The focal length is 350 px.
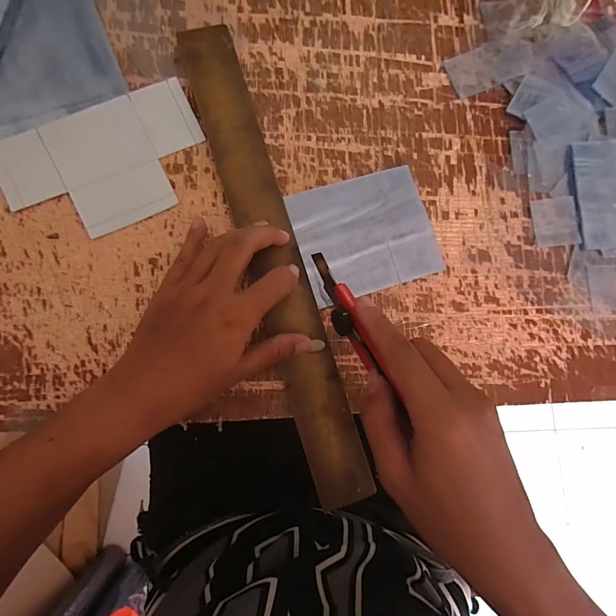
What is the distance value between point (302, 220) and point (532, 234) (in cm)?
22.6

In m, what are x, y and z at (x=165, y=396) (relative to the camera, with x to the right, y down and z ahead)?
(-0.093, 0.057, 0.228)

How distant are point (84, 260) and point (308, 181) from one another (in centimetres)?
20.5

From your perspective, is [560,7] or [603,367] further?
[560,7]

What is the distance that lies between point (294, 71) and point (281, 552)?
0.450 meters

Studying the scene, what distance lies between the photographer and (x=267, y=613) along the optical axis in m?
0.243

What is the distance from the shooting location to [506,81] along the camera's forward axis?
36.1 cm

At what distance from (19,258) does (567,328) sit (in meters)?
0.489

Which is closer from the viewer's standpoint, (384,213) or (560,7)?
(384,213)

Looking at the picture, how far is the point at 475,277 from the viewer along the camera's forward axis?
0.333m

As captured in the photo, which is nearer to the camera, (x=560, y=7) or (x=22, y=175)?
(x=22, y=175)

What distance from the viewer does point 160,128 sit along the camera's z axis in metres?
0.312

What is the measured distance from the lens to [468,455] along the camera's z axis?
190mm

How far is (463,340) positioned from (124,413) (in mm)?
282

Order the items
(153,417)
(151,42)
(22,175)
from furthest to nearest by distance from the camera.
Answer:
(151,42), (22,175), (153,417)

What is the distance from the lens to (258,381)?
30.1 cm

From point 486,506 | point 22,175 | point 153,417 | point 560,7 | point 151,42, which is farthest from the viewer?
point 560,7

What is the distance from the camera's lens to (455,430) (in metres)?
0.192

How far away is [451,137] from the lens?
0.349m

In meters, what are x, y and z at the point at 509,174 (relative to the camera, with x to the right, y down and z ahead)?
(0.200, -0.133, 0.350)

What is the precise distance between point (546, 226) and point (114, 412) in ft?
1.338

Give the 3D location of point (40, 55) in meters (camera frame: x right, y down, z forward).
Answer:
(-0.228, -0.215, 0.300)

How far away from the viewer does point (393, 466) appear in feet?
0.692
